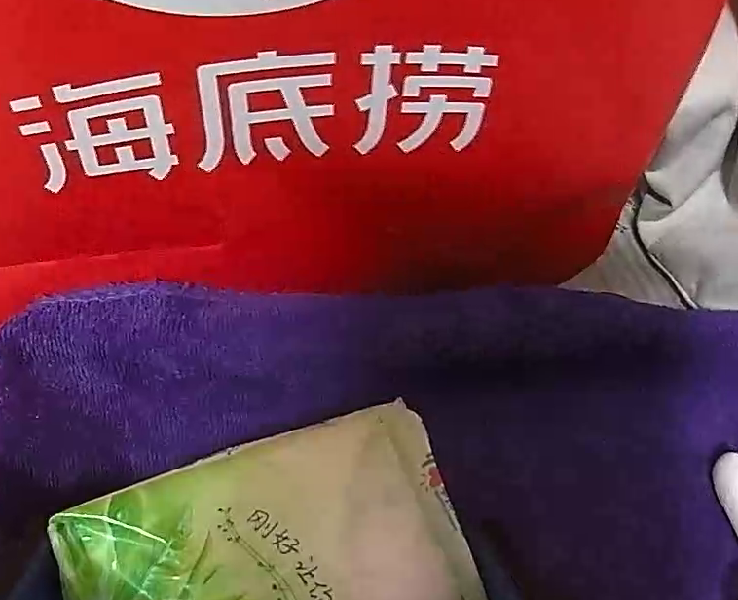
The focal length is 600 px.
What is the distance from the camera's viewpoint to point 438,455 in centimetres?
16.4

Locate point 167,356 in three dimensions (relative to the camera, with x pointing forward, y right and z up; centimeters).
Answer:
(14.3, -5.0, -1.4)

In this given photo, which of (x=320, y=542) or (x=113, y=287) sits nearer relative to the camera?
(x=320, y=542)

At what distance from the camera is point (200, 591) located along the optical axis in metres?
0.087

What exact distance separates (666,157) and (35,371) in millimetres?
217

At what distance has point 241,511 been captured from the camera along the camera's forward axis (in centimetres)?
9.7

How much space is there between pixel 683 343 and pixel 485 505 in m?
0.082

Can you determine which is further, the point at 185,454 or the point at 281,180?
the point at 185,454

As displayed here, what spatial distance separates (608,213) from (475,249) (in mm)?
47

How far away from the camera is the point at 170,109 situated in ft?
0.350

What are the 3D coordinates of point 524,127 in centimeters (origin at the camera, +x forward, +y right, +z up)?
(13.2, 3.7, 4.0)

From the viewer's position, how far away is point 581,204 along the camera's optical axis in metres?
0.162

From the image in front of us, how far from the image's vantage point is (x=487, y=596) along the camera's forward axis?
0.097 m

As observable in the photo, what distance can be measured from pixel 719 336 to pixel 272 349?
14.4cm

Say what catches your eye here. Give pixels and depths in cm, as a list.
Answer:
- green tissue pack (263, 589): 8.9 cm
- purple towel (566, 392): 17.4 cm

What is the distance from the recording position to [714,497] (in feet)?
0.554

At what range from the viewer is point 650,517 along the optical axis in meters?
0.163

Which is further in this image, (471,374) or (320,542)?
(471,374)
